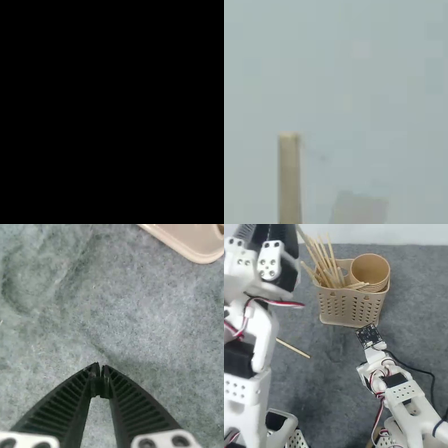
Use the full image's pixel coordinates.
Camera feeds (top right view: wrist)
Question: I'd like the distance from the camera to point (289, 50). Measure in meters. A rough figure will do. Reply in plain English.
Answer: The distance between the lens and point (289, 50) is 0.36 m.

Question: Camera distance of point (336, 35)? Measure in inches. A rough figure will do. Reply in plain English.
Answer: Looking through the camera, point (336, 35) is about 14 in away.

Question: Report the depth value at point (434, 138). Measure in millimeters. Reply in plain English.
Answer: Along the camera's viewing axis, point (434, 138) is 382 mm out.

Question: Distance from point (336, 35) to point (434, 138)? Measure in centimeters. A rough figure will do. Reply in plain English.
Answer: Straight-line distance, point (434, 138) to point (336, 35): 10 cm.

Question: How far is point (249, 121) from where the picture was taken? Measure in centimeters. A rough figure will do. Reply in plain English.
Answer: The camera is separated from point (249, 121) by 35 cm.

